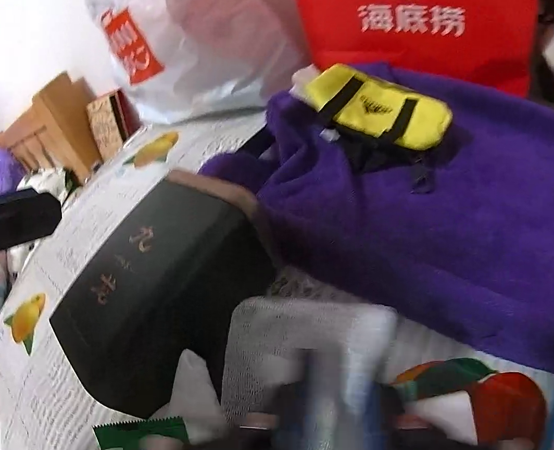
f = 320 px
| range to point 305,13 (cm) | 28 |
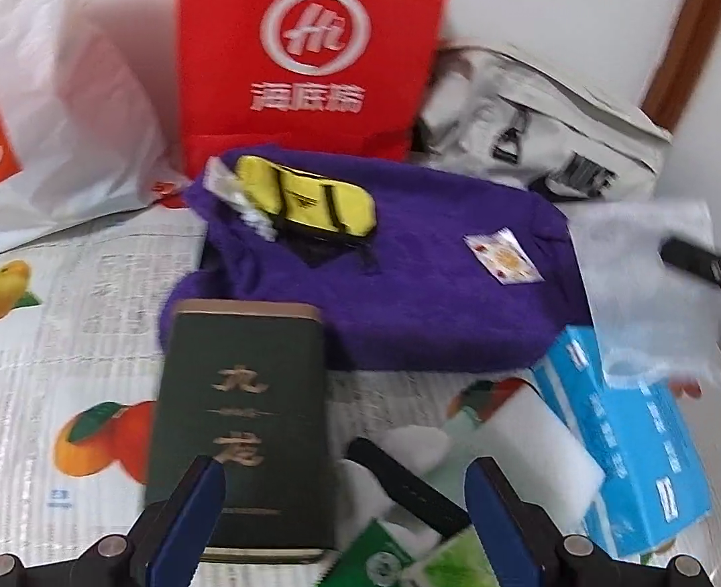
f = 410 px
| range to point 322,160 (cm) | 37 |
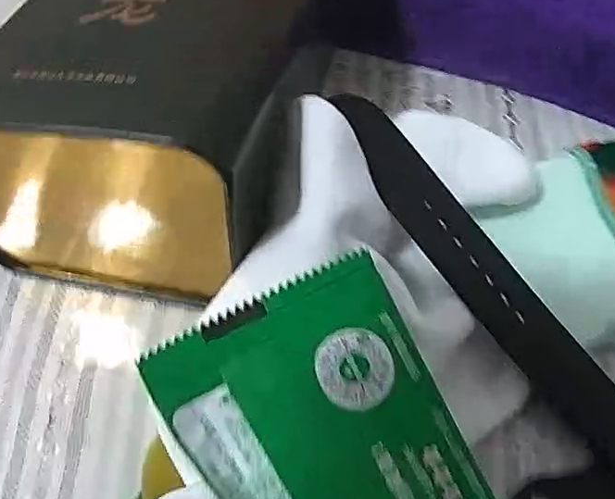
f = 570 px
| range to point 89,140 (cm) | 10 |
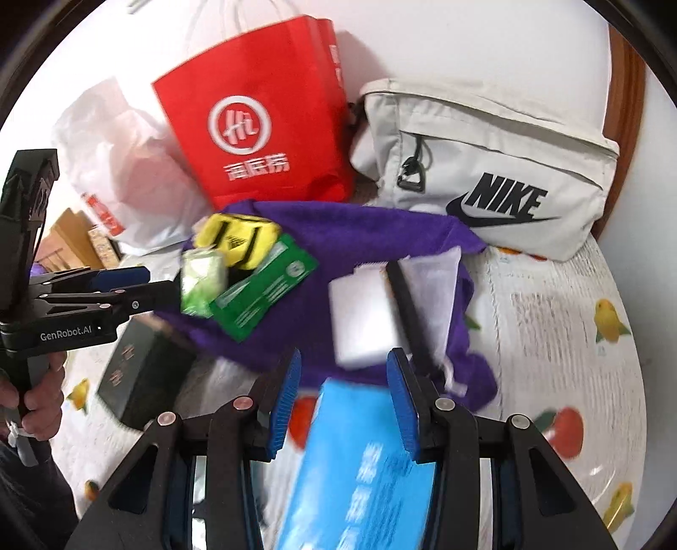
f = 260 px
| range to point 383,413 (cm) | 15 |
